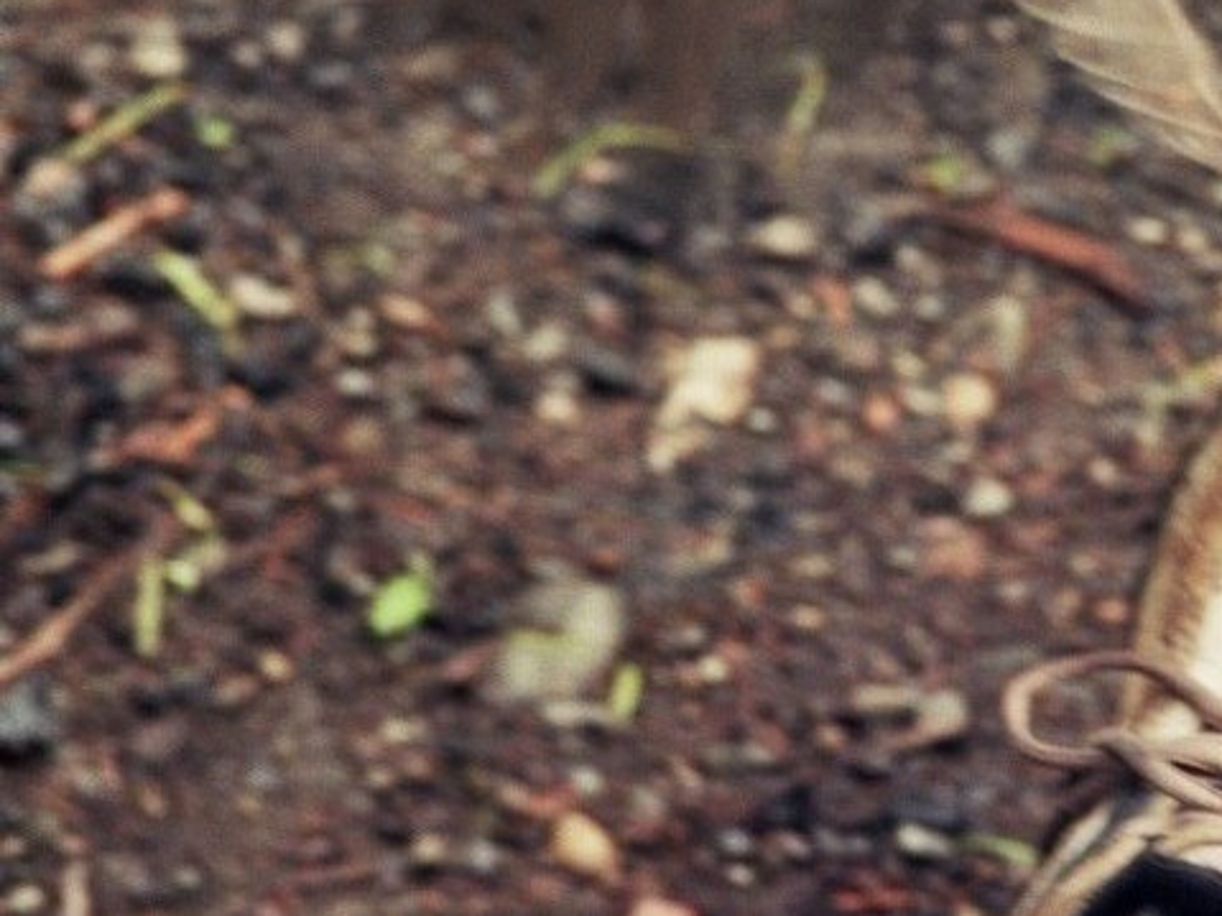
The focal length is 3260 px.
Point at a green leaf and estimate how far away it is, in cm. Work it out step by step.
Location: (600, 144)
Opposite edges: (531, 177), (672, 128)
Span in the image = √((672 - 531)² + (177 - 128)²) = 149 px
Actual span ≈ 3.3 cm
Depth = focal length · actual span / span in the image = 3260 · 3.3 / 149 = 72.2 cm
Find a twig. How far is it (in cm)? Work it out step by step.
Location: (1049, 246)
Opposite edges: (932, 207), (1146, 289)
Span in the image = √((1146 - 932)² + (289 - 207)²) = 229 px
Actual span ≈ 5.1 cm
Depth = focal length · actual span / span in the image = 3260 · 5.1 / 229 = 72.6 cm
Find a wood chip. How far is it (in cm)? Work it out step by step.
Location: (113, 233)
Opposite edges: (42, 274), (182, 192)
Span in the image = √((182 - 42)² + (274 - 192)²) = 162 px
Actual span ≈ 3.5 cm
Depth = focal length · actual span / span in the image = 3260 · 3.5 / 162 = 70.4 cm
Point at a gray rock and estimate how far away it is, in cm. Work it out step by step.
Location: (559, 641)
Opposite edges: (501, 700), (613, 590)
Span in the image = √((613 - 501)² + (700 - 590)²) = 157 px
Actual span ≈ 3.3 cm
Depth = focal length · actual span / span in the image = 3260 · 3.3 / 157 = 68.5 cm
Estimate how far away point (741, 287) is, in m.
0.721
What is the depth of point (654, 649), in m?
0.687
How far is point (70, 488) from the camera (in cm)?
68.2
